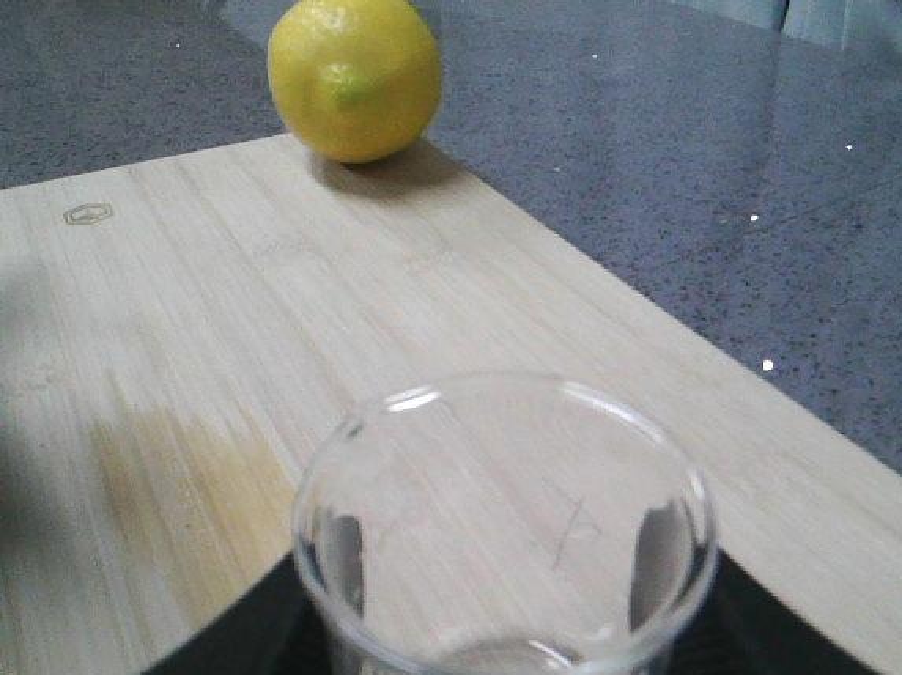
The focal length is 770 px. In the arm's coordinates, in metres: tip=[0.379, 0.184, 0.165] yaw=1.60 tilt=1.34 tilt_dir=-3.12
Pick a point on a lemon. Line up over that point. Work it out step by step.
Lemon: at (354, 63)
Where the gripper would land: (514, 654)
Gap right in the picture ≈ -0.048 m
Gap up in the picture ≈ 0.198 m
Picture right, in the arm's axes = (cos(yaw), sin(yaw)) = (cos(1.60), sin(1.60)) = (-0.029, 1.000)
Picture up, in the arm's axes = (-sin(yaw), cos(yaw)) = (-1.000, -0.029)
Move = gap right × picture right + gap up × picture up = -0.048 × (-0.029, 1.000) + 0.198 × (-1.000, -0.029) = (-0.197, -0.054) m
New position = tip + move = (0.379, 0.184) + (-0.197, -0.054) = (0.182, 0.130) m
Distance to move = √((-0.197)² + (-0.054)²) = 0.204 m
Lined up before the move (within 0.02 m)? 0.204 ≥ 0.02, so no
